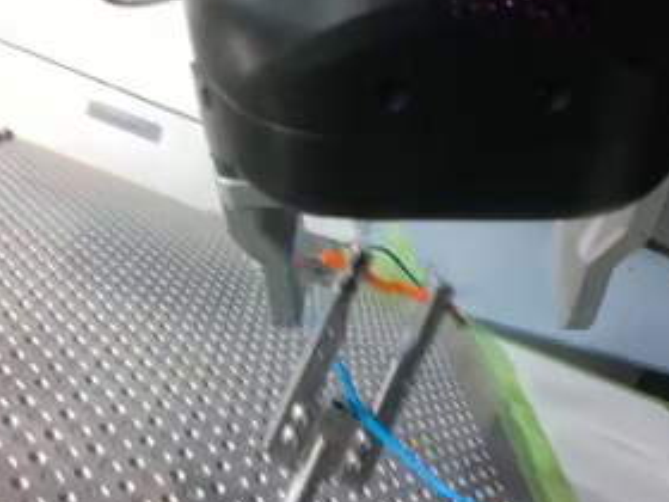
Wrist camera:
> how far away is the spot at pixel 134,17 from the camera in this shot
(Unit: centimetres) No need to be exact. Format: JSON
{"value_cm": 125}
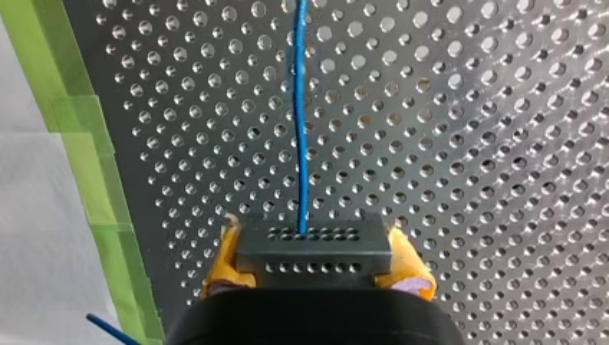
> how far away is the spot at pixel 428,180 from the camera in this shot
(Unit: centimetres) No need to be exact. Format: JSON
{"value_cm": 31}
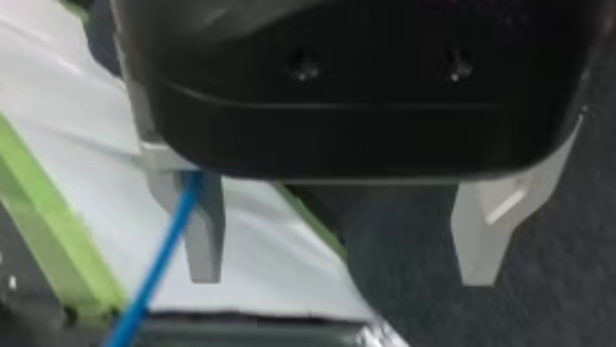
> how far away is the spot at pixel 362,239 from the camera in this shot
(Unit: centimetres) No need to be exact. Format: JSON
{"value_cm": 70}
